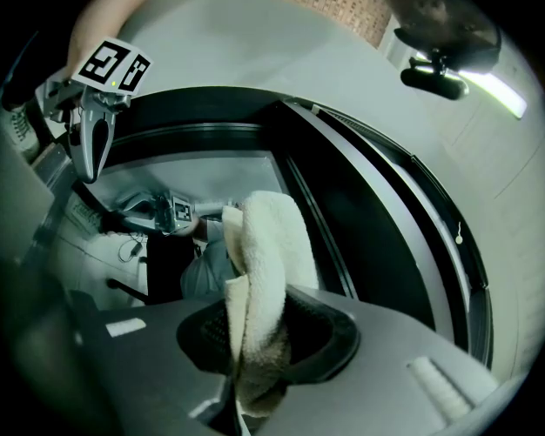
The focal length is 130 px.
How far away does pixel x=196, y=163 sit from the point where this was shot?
about 38.9 centimeters
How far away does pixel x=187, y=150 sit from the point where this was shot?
about 33.1 centimeters
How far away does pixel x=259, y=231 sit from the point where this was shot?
about 10.6 centimeters
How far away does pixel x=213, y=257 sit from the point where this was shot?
about 54.2 centimeters
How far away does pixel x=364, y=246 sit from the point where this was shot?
about 12.9 centimeters
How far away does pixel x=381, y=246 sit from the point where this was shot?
about 10.9 centimeters
